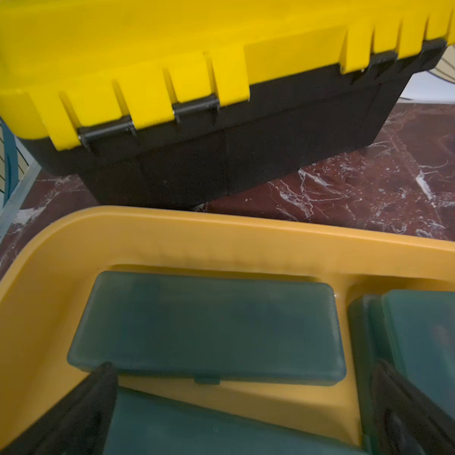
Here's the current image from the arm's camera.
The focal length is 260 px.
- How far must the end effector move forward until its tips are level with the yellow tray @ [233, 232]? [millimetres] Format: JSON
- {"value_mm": 108}
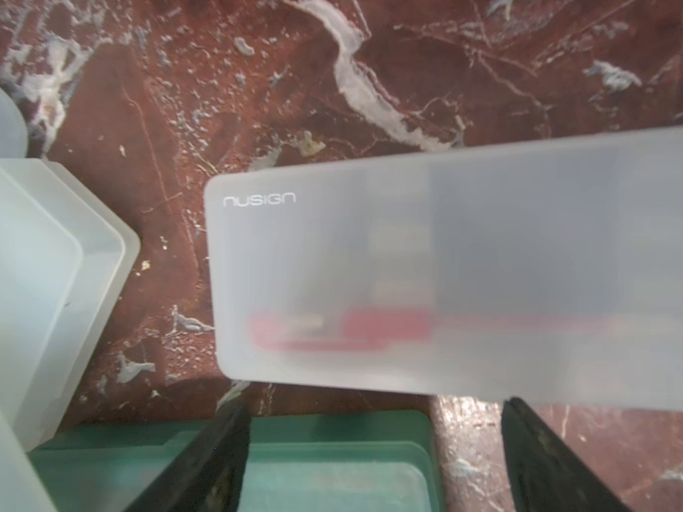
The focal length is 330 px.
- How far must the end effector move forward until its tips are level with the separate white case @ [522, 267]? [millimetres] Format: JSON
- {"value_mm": 23}
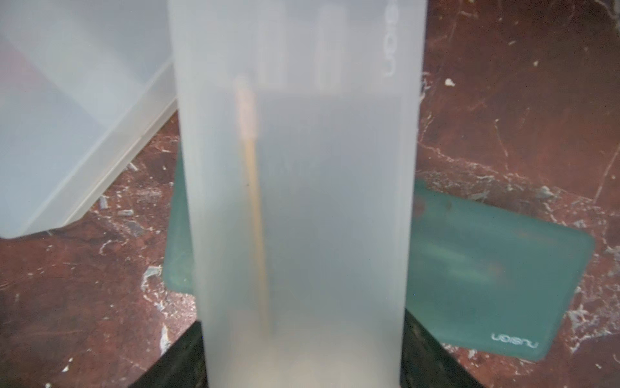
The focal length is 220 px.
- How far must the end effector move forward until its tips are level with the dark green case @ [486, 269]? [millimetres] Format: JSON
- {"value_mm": 18}
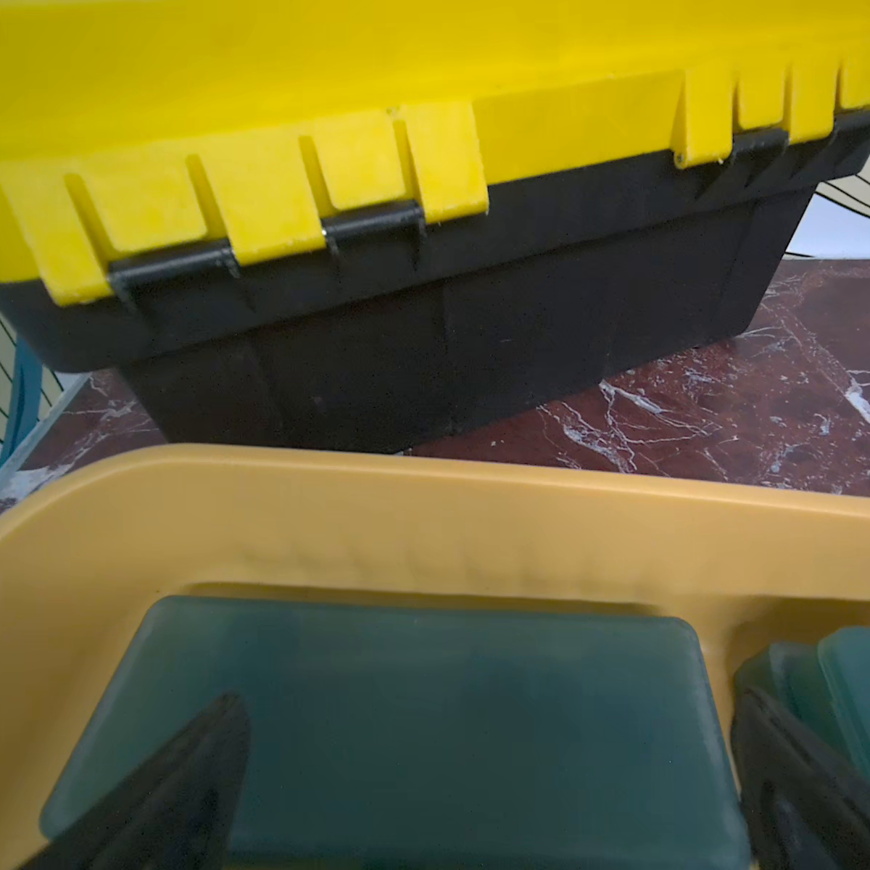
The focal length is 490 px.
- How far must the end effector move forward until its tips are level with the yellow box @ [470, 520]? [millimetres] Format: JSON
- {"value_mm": 76}
